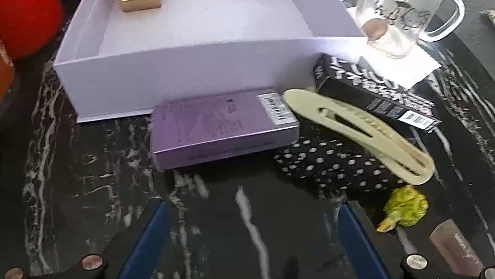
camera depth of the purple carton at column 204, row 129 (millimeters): 175
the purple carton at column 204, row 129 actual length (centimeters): 9.0
